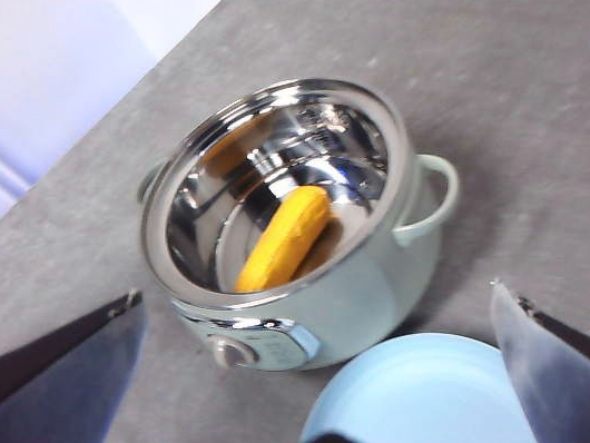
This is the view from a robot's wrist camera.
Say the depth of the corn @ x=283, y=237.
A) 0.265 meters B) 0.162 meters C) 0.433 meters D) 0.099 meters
C

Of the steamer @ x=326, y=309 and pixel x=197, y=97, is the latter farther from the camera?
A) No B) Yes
B

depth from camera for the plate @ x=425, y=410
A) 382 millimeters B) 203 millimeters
A

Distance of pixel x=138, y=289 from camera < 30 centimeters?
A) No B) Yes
A

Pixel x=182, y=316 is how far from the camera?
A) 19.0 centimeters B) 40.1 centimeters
B

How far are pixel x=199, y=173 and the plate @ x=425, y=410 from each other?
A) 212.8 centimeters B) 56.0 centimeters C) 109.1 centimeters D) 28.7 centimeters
D

